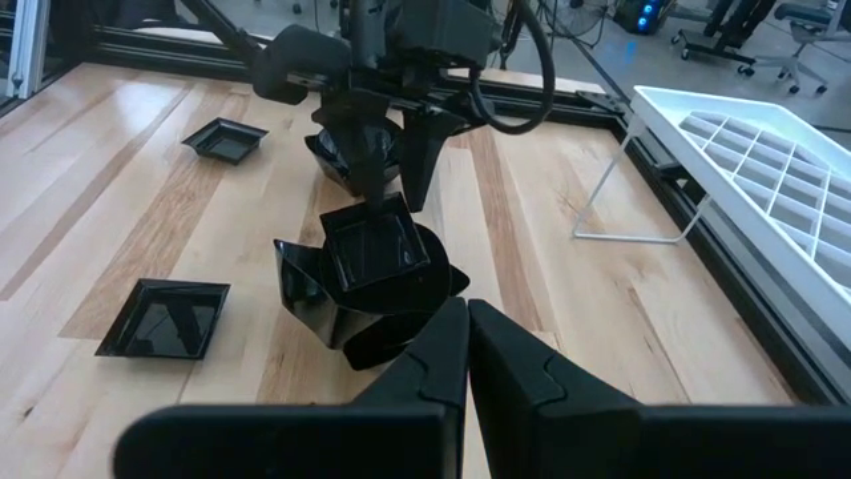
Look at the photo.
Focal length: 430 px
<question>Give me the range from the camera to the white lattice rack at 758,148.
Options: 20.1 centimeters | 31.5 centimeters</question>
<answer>31.5 centimeters</answer>
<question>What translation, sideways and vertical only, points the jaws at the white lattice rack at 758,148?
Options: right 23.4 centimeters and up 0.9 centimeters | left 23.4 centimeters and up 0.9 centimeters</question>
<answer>right 23.4 centimeters and up 0.9 centimeters</answer>
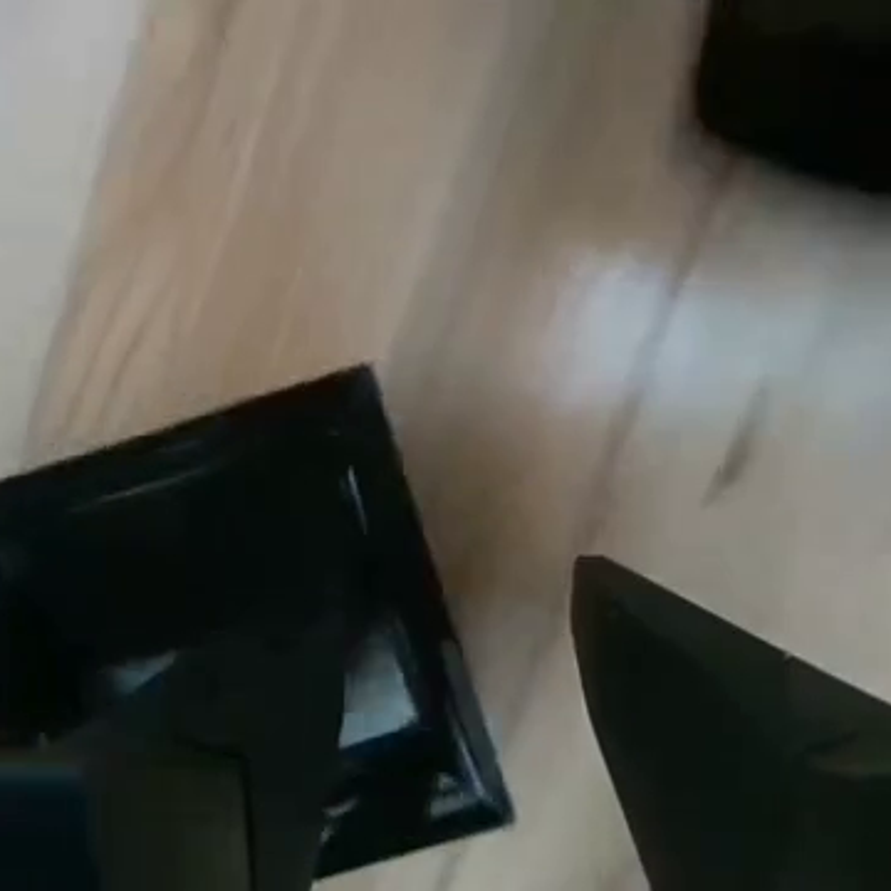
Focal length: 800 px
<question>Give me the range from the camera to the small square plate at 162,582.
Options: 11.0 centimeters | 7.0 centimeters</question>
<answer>11.0 centimeters</answer>
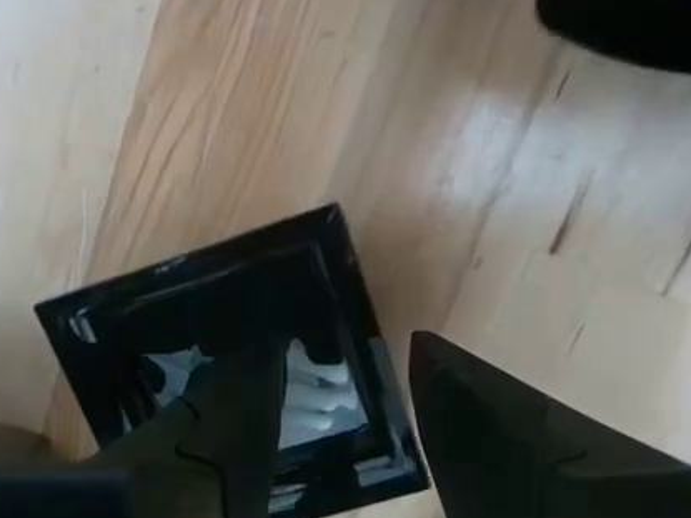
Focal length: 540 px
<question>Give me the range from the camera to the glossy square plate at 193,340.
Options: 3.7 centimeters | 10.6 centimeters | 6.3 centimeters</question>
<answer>10.6 centimeters</answer>
